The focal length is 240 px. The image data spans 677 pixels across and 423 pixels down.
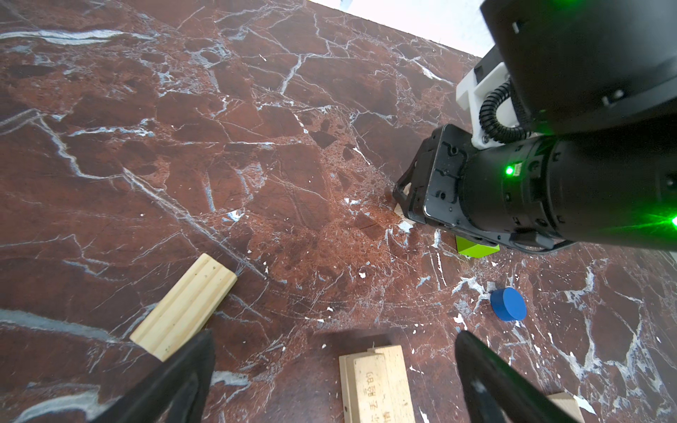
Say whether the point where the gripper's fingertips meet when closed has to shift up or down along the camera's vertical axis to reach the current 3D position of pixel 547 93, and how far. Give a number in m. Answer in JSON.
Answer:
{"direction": "up", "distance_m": 0.093}

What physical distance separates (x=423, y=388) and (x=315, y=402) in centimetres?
9.2

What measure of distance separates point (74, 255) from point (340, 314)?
0.192 meters

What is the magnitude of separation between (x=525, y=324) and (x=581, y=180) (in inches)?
8.85

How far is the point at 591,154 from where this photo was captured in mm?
102

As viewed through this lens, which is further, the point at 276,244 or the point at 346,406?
the point at 276,244

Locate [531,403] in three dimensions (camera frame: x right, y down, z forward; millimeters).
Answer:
(50, 46, 60)

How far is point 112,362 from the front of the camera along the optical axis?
5.73 inches

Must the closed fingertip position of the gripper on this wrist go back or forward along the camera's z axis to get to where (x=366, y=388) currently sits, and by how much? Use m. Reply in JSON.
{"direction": "forward", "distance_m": 0.063}

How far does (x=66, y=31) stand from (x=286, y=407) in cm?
36.8

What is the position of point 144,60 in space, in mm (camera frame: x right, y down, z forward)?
(-195, -142, 240)

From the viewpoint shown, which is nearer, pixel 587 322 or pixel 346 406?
pixel 346 406

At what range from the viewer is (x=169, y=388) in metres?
0.070

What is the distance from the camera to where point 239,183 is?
0.219 metres

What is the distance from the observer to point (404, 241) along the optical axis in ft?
0.827

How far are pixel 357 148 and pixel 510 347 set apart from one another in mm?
255

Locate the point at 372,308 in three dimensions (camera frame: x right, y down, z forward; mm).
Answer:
(32, 81, 211)

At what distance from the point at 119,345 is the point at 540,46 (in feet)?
0.844

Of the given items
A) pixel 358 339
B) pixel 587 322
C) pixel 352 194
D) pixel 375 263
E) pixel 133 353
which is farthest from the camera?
pixel 587 322

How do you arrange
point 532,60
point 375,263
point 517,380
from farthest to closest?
point 375,263 → point 532,60 → point 517,380

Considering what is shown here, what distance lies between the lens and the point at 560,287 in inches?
11.85

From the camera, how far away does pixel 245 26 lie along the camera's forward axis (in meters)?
0.310

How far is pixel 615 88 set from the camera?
3.04 inches

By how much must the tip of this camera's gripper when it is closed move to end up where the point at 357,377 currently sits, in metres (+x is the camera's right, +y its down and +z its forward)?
(0.014, 0.053, 0.063)

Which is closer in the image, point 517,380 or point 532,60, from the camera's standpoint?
point 517,380

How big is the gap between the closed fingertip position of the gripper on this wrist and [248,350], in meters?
0.107

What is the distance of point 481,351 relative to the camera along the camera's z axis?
7.9cm
